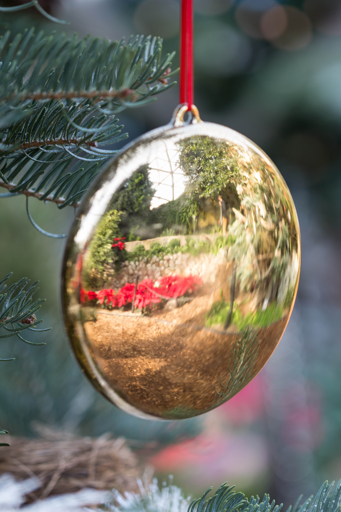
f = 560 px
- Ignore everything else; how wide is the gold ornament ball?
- Around 85 mm across.
